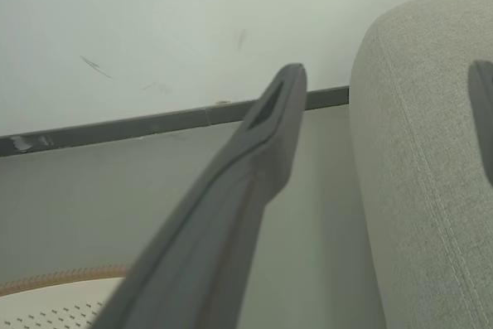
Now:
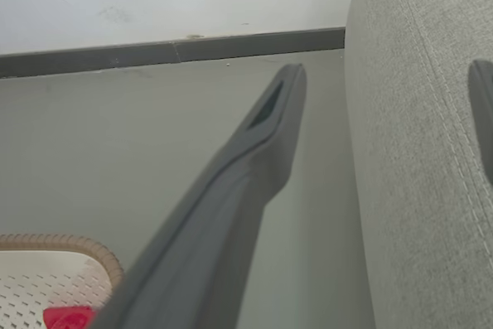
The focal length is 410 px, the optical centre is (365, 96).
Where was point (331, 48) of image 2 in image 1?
[337, 104]
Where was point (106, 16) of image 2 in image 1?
[148, 90]
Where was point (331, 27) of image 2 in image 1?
[337, 87]
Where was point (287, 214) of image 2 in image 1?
[309, 246]
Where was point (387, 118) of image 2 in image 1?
[380, 155]
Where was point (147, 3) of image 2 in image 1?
[183, 78]
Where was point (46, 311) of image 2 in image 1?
out of view
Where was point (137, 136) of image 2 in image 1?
[177, 189]
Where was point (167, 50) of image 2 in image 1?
[198, 115]
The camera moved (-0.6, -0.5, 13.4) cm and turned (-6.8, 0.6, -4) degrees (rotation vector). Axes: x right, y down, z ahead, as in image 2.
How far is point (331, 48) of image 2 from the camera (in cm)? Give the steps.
Same point in image 1: (337, 104)
Lens distortion: small
With the camera's turn undone = (337, 104) rotated by (6.8, -0.6, 4) degrees = (334, 53)
Parallax in y = 53 - 48 = 5 px, too small to triangulate
Estimated depth ≈ 80.8 cm
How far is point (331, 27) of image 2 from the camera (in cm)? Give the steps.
Same point in image 1: (337, 87)
Lens distortion: small
With the camera's turn undone = (337, 87) rotated by (6.8, -0.6, 4) degrees = (335, 36)
Parallax in y = 36 - 27 = 9 px, too small to triangulate
Estimated depth ≈ 78.2 cm
